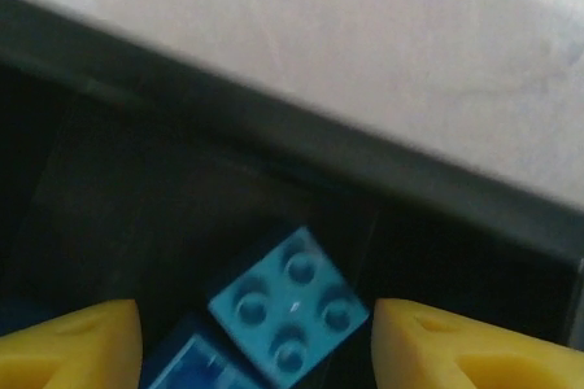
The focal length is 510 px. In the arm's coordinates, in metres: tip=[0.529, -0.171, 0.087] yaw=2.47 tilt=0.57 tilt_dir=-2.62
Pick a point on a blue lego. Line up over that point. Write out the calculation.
Blue lego: pixel (290, 309)
Going straight down, the gripper lands at: (223, 285)
Gap right in the picture ≈ 0.017 m
Gap up in the picture ≈ -0.007 m
Picture right, in the arm's axes = (cos(yaw), sin(yaw)) = (cos(2.47), sin(2.47)) = (-0.783, 0.622)
Picture up, in the arm's axes = (-sin(yaw), cos(yaw)) = (-0.622, -0.783)
Move = gap right · picture right + gap up · picture up = 0.017 · (-0.783, 0.622) + (-0.007) · (-0.622, -0.783) = (-0.009, 0.016) m
Goal = tip + move = (0.529, -0.171) + (-0.009, 0.016) = (0.520, -0.155) m
Length of the move = √((-0.009)² + 0.016²) = 0.018 m
Lined up to begin with (within 0.02 m)? 0.018 < 0.02, so yes
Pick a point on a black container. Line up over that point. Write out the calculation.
Black container: pixel (61, 166)
Going straight down, the gripper lands at: (223, 285)
Gap right in the picture ≈ -0.042 m
Gap up in the picture ≈ 0.030 m
Picture right, in the arm's axes = (cos(yaw), sin(yaw)) = (cos(2.47), sin(2.47)) = (-0.783, 0.622)
Picture up, in the arm's axes = (-sin(yaw), cos(yaw)) = (-0.622, -0.783)
Move = gap right · picture right + gap up · picture up = -0.042 · (-0.783, 0.622) + 0.030 · (-0.622, -0.783) = (0.014, -0.050) m
Goal = tip + move = (0.529, -0.171) + (0.014, -0.050) = (0.543, -0.221) m
Length of the move = √(0.014² + (-0.050)²) = 0.052 m
Lined up to begin with (within 0.02 m)? 0.052 ≥ 0.02, so no
